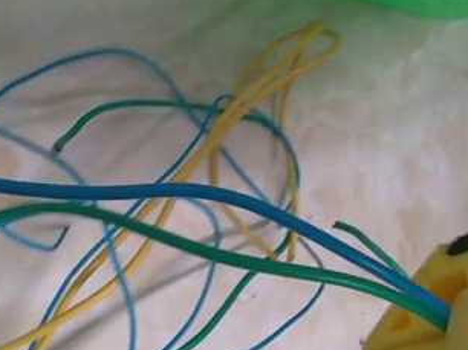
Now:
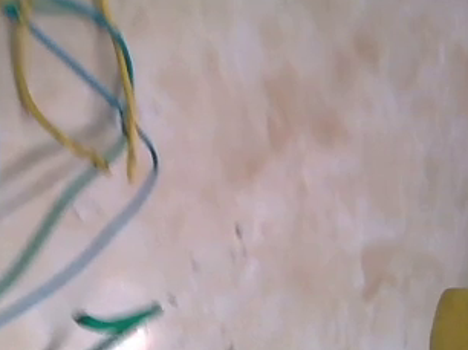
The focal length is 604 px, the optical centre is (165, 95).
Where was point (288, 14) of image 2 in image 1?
[428, 154]
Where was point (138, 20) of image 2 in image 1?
[306, 140]
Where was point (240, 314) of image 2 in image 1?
out of view
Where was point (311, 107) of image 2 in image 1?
[437, 243]
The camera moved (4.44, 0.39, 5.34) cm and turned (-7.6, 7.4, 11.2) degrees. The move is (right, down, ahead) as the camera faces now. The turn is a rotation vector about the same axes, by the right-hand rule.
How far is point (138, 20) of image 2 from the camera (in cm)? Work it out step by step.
Same point in image 1: (306, 140)
Lens distortion: small
Without the rotation = (306, 140) rotated by (7.6, -7.4, -11.2) degrees = (224, 40)
Shift in x = 224 - 138 = 86 px
Pixels from centre = 224 - 165 = 59 px
Depth = (focal length * move right - pixels from centre * move ahead) / shift = (604 * 4.44 - 59 * 5.34) / 86 = (2681.76 - 315.06) / 86 = 2366.7 / 86 = 27.5 cm
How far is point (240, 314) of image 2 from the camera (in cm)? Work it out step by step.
Same point in image 1: out of view, so can't triangulate
Estimated depth ~ 26.4 cm
